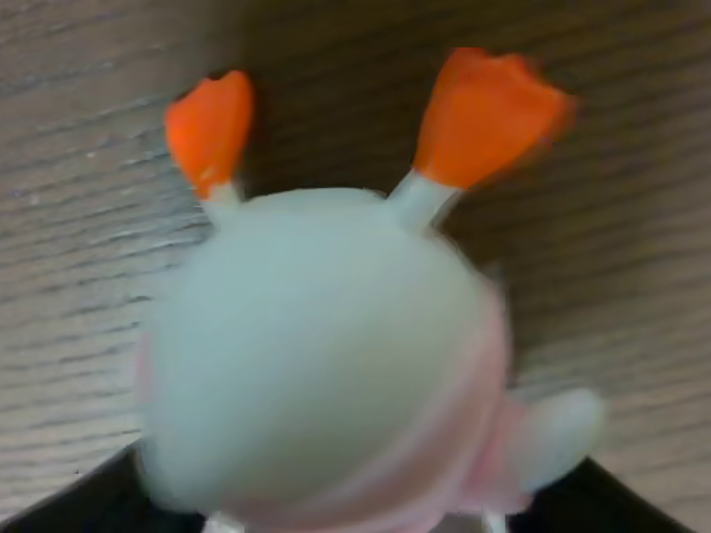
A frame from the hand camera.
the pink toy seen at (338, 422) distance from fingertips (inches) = 1.1
